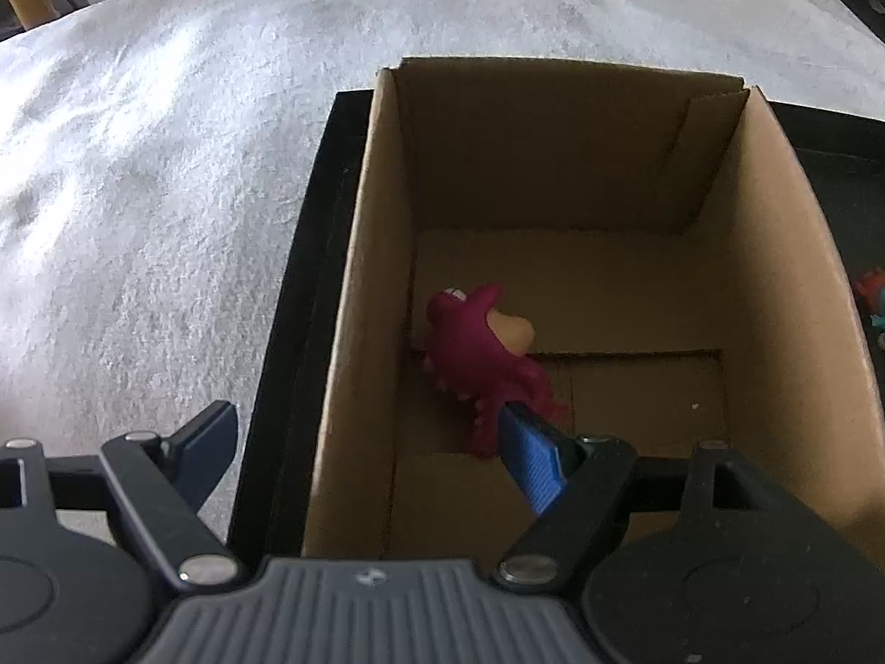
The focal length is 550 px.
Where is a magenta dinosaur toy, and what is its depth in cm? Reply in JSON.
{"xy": [475, 348], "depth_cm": 18.3}
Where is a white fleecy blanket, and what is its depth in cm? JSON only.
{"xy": [63, 225], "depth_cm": 33.0}
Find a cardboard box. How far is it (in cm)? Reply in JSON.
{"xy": [642, 212], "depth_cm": 22.5}
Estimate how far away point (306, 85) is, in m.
0.38
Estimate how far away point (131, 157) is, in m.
0.36
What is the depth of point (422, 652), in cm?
4.5
